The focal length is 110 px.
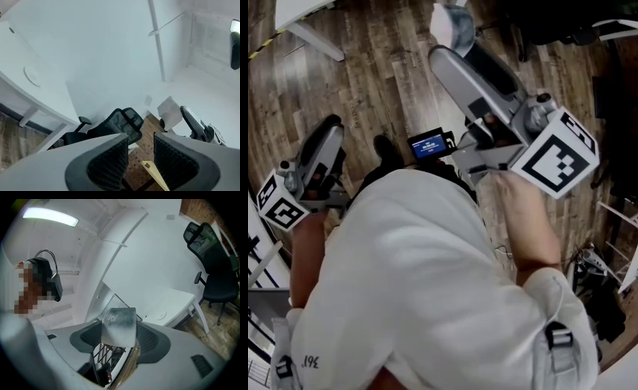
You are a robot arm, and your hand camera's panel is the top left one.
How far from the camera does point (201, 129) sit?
0.210 metres

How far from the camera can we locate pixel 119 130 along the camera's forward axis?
1.371m

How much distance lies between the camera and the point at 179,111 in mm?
239

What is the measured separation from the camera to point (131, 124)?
4.507 feet
